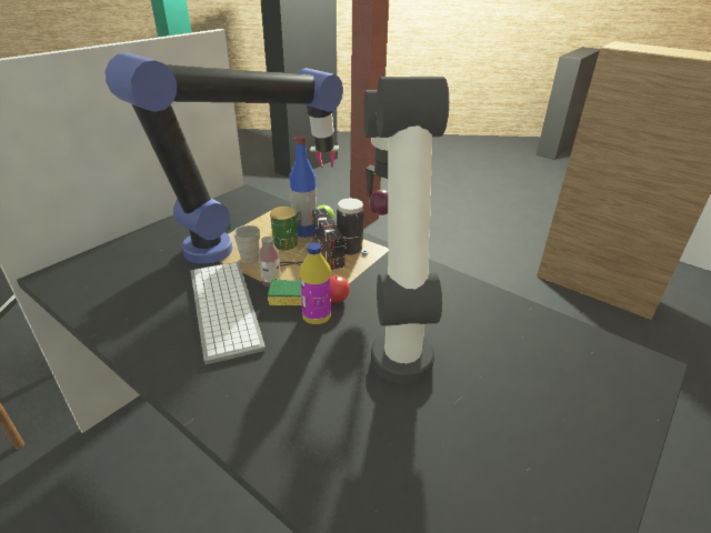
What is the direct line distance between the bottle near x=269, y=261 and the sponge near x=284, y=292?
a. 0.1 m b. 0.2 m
a
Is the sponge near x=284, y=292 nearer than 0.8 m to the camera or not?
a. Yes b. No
b
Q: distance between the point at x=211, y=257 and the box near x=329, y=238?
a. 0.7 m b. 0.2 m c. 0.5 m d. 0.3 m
d
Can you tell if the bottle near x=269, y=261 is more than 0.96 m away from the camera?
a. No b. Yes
b
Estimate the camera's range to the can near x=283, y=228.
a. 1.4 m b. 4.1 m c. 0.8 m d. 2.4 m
a
